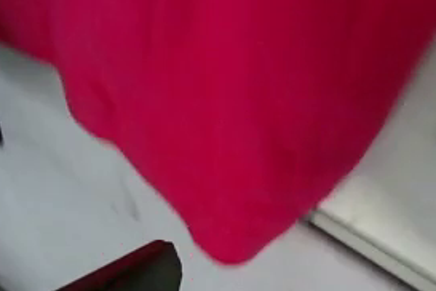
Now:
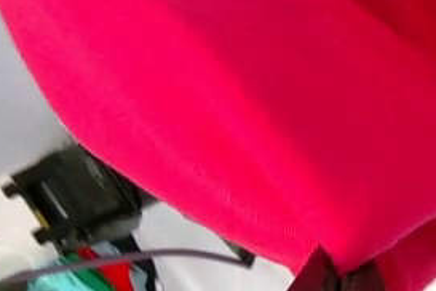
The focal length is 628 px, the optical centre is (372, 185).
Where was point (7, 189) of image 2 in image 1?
out of view
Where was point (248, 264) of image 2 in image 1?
out of view
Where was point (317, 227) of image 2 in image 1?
moved
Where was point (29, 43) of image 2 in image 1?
out of view
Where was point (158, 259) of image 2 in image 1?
out of view
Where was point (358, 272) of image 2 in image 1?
on the gripper
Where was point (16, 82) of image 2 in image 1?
out of view
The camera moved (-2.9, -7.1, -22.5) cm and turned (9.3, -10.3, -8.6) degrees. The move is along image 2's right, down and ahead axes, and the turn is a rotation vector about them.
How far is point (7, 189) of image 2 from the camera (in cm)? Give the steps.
Match in image 1: out of view, so can't triangulate
Depth by eye: about 51.7 cm
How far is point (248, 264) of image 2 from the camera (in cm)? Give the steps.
Match in image 1: out of view, so can't triangulate
Depth by eye: about 63.6 cm
